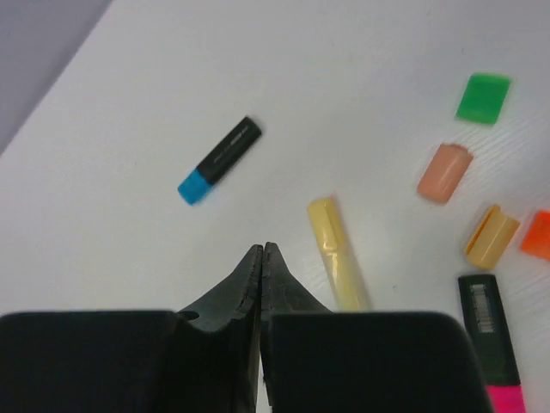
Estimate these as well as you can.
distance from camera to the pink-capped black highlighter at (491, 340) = 22.7 centimeters.
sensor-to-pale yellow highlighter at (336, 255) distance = 27.5 centimeters.
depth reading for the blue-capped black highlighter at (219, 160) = 32.6 centimeters.
